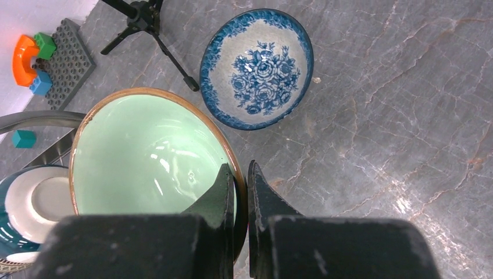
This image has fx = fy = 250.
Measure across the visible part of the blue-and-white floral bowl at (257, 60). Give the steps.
Physical size ~ 11.8 cm
Edge pixels: (212, 113), (301, 24)
Size in the image = sqrt((301 - 212)**2 + (113 - 24)**2) = 126 px
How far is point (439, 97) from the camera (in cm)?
22.6
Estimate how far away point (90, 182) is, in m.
0.16
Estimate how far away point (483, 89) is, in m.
0.21
